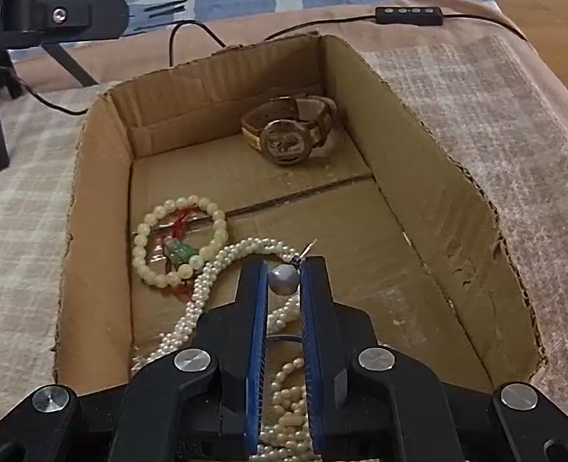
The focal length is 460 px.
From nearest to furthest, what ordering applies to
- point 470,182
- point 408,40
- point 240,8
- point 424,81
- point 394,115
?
point 470,182, point 394,115, point 424,81, point 408,40, point 240,8

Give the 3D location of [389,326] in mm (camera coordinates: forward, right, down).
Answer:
(207, 48, 45)

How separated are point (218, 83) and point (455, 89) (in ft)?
0.595

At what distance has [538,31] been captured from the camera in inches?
38.92

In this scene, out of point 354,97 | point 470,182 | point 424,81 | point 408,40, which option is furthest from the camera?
point 408,40

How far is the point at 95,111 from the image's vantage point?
0.270 metres

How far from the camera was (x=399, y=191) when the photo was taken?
24.7 centimetres

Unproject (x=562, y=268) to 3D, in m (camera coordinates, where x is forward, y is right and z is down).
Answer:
(0.208, 0.143, 0.025)

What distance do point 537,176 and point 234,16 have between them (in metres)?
0.404

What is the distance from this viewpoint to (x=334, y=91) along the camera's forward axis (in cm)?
30.7

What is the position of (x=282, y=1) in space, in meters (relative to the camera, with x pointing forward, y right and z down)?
(0.519, -0.002, -0.280)

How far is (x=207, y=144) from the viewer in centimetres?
32.0

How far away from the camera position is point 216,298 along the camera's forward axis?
0.235m

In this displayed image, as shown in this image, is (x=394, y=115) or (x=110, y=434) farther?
(x=394, y=115)

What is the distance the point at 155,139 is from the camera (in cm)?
31.6

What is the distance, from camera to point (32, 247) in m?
0.281

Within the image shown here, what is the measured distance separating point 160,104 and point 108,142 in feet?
0.152

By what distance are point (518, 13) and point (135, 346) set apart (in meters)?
1.281

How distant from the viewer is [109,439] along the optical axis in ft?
0.228

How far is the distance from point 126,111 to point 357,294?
0.197m

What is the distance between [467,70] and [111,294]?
30.8 cm

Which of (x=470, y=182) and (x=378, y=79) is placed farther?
(x=378, y=79)
